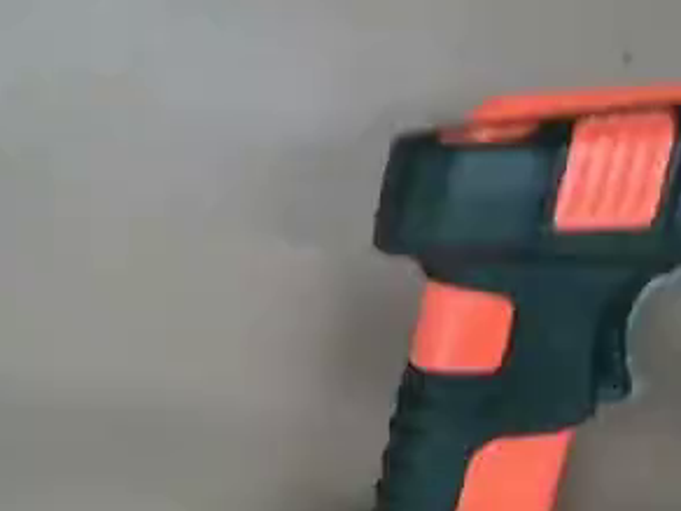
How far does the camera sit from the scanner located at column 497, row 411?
204 millimeters
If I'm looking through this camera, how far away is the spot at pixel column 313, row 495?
260 millimeters
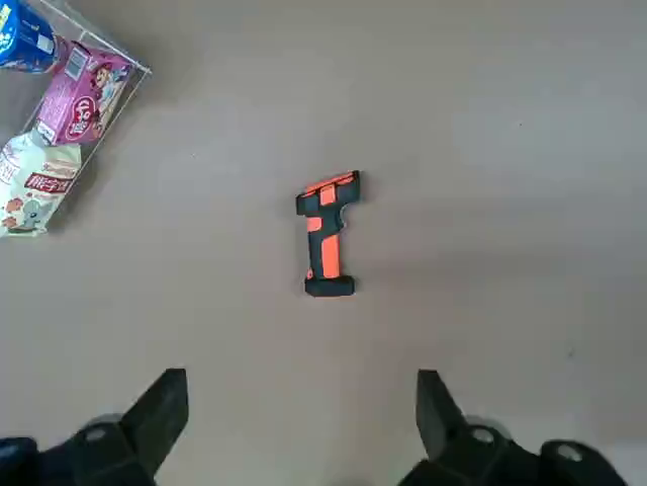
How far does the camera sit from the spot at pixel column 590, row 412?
688 millimeters
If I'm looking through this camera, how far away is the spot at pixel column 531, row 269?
641 millimeters
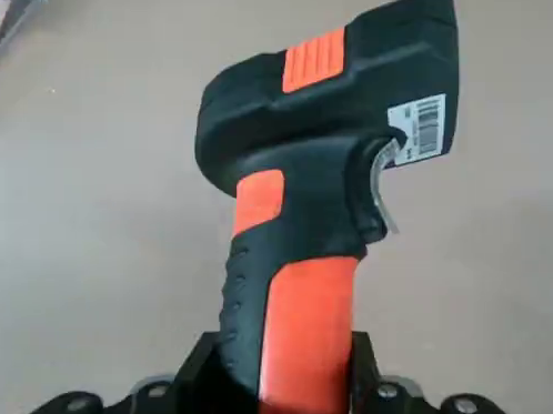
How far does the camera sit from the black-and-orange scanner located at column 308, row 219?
120 millimeters
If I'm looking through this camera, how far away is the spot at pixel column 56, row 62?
623 millimeters
